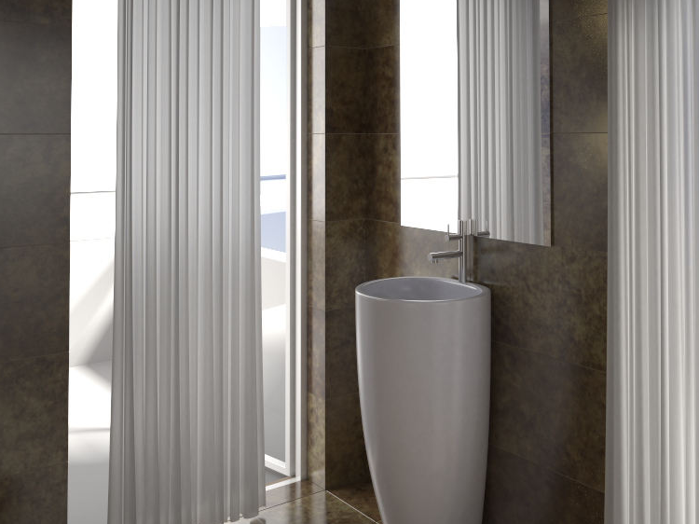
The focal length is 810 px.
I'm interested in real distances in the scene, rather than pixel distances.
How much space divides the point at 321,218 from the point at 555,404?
1.19m

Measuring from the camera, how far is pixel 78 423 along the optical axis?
4.33m

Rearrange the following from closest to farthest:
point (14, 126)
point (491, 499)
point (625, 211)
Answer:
point (625, 211)
point (14, 126)
point (491, 499)

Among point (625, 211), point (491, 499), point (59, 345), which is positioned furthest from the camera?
point (491, 499)

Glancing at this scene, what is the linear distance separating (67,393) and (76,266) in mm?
2585

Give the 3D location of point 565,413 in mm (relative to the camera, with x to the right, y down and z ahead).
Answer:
(677, 464, 2625)

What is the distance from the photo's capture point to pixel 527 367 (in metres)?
2.74

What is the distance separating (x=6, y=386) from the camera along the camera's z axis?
106 inches

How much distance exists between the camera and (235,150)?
2.97 metres

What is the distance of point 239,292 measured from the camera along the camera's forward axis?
310 cm

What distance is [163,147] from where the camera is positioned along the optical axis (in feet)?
9.21

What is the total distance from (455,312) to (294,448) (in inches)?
51.2

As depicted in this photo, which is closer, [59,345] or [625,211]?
[625,211]

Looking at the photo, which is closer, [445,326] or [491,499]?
[445,326]

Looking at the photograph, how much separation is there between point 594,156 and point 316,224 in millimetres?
1301

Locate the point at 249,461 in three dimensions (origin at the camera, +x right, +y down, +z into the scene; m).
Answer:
(-0.36, 0.71, 3.16)

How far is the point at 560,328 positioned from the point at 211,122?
1.40 metres

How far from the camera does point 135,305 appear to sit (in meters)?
2.86

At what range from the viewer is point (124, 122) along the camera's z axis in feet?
8.92

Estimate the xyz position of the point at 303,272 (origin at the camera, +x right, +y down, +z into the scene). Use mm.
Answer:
(-190, 38, 3431)

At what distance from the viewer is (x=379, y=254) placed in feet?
11.0

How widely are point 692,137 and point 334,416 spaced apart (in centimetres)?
191

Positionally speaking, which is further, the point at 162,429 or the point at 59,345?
the point at 162,429
